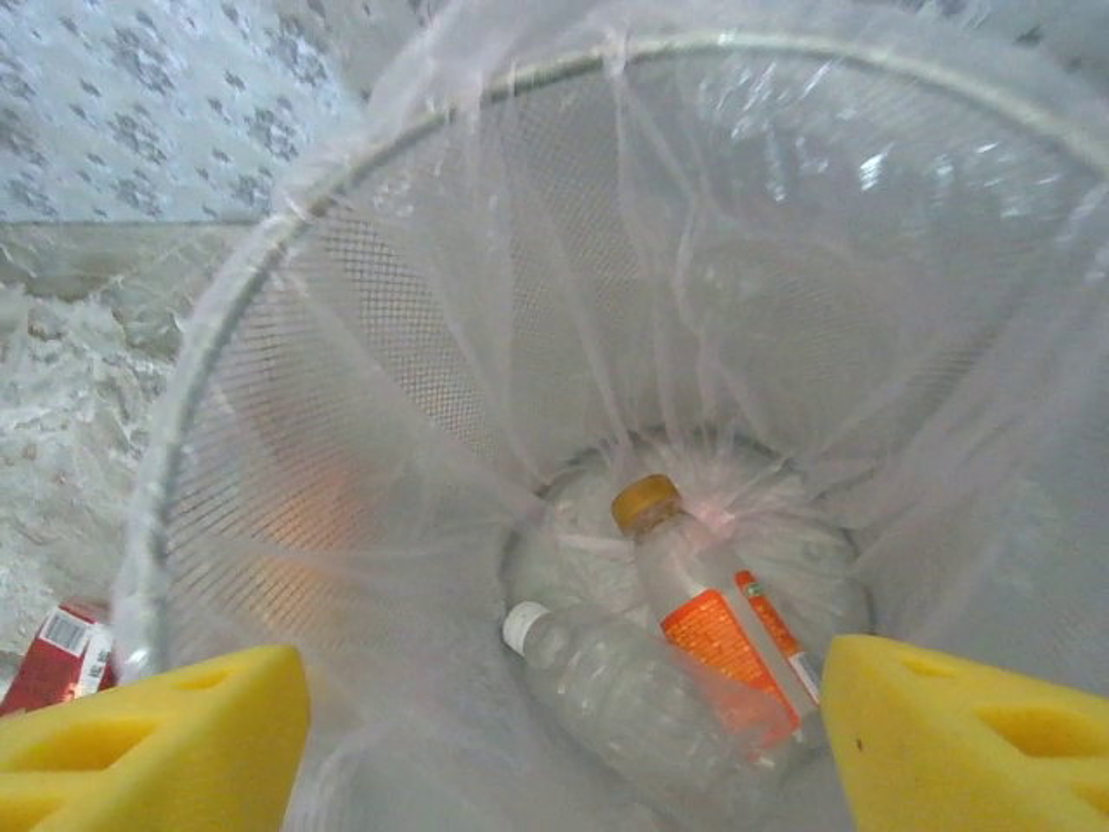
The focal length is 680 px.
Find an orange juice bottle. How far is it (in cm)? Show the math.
Position in the image: (711, 605)
Opposite edges: (627, 487), (800, 738)
Size in pixels = sqrt((800 - 627)**2 + (738 - 487)**2) = 305 px
Actual size ~ 15.6 cm
Distance = focal length * actual size / size in pixels = 680 * 15.6 / 305 = 34.8 cm
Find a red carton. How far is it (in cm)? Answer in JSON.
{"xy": [66, 663], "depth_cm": 38.9}
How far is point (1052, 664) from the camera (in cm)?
19.8
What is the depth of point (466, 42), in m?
0.196
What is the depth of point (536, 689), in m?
0.360
